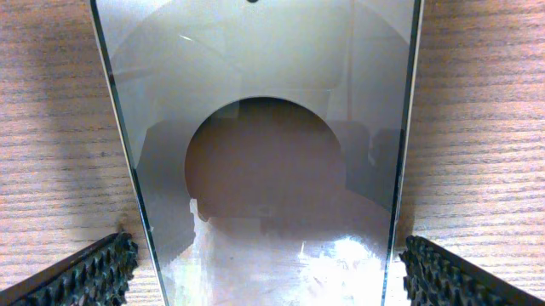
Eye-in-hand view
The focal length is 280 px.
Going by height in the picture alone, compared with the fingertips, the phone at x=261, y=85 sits higher.
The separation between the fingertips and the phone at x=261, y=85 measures 0.06 meters.
